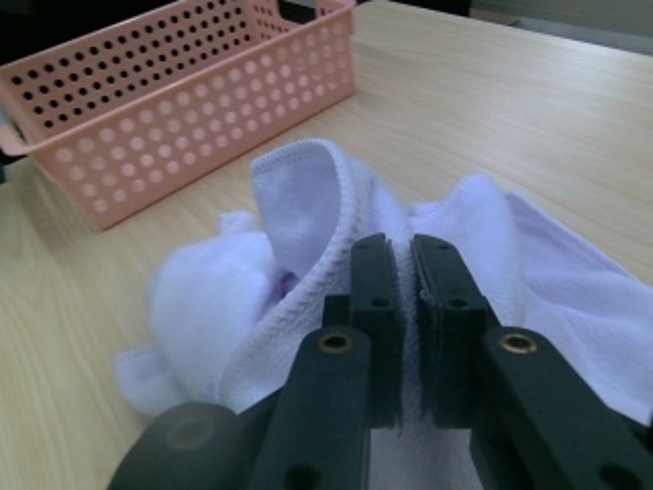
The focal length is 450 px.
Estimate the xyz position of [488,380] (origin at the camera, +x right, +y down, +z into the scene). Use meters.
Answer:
(0.025, 0.021, 0.066)

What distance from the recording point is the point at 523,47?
44.6 centimetres

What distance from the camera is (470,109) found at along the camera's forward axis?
384 mm

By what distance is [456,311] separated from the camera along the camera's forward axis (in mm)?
75

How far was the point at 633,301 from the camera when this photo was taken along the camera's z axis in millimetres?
200

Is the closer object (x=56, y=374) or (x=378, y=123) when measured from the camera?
(x=56, y=374)

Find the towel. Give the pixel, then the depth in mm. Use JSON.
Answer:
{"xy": [305, 205], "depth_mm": 169}

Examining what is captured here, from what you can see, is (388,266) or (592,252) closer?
(388,266)

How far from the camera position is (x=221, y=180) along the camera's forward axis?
1.245ft

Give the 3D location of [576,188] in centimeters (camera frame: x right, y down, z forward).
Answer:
(17.0, -3.8, 28.8)

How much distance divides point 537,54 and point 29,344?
0.494 metres

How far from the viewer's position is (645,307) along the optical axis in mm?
197

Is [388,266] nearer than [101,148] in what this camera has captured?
Yes

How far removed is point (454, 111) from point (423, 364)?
1.128 feet

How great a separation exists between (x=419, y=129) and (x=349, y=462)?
35.8 cm

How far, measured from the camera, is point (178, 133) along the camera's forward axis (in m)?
0.353

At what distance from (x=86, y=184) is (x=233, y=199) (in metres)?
0.103

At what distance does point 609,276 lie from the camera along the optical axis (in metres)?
0.215
